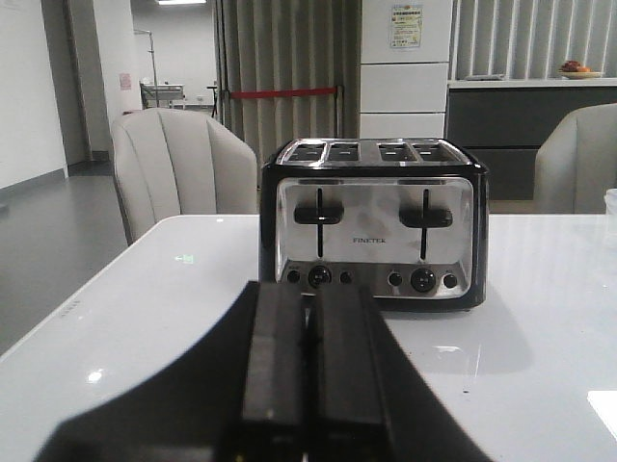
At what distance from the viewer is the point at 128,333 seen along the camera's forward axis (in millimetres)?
524

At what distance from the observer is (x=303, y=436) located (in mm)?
71

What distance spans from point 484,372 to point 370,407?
42.1 centimetres

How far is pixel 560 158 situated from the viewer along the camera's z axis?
62.83 inches

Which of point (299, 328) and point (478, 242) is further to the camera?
point (478, 242)

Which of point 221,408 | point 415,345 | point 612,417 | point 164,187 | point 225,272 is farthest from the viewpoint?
point 164,187

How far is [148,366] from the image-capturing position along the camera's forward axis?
463 mm

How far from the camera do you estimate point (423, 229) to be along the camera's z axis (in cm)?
51.8

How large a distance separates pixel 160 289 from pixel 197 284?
0.047m

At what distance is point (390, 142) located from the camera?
689 mm

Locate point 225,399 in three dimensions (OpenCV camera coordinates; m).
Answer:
(-0.013, 0.029, 0.072)

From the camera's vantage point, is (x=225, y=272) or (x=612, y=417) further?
(x=225, y=272)

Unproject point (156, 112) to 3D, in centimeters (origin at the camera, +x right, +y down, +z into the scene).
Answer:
(-51.4, -32.9, 159.9)

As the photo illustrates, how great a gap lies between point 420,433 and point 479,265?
1.597 feet

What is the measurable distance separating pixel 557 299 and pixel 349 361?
0.592 m

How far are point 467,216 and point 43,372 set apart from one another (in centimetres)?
45.1

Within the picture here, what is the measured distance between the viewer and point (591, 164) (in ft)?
5.282

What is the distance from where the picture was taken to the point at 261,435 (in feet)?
0.231

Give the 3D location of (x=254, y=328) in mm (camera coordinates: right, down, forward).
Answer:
(-11, 24, 95)

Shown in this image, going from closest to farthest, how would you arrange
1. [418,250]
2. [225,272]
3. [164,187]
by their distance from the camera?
[418,250] → [225,272] → [164,187]

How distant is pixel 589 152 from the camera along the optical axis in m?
1.608

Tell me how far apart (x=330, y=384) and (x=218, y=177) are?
5.324 ft

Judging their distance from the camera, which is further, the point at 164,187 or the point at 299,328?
the point at 164,187
